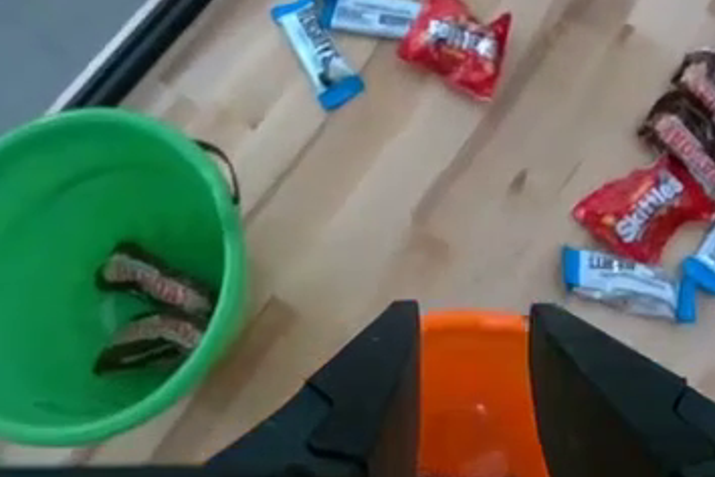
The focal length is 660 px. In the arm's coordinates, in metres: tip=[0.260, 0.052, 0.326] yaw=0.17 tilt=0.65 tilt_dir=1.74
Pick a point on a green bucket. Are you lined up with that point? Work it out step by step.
Green bucket: pixel (95, 178)
Going straight down, the gripper lands at: (434, 400)
Error right in the image ≈ -0.199 m
Error up in the image ≈ 0.122 m
Image right, in the arm's axes = (cos(yaw), sin(yaw)) = (cos(0.17), sin(0.17)) = (0.986, 0.169)
Image up, in the arm's axes = (-sin(yaw), cos(yaw)) = (-0.169, 0.986)
Move = error right · image right + error up · image up = -0.199 · (0.986, 0.169) + 0.122 · (-0.169, 0.986) = (-0.217, 0.087) m
Goal = tip + move = (0.260, 0.052) + (-0.217, 0.087) = (0.043, 0.139) m
Distance to move = √((-0.217)² + 0.087²) = 0.234 m
Lined up (within 0.02 m)? 0.234 ≥ 0.02, so no
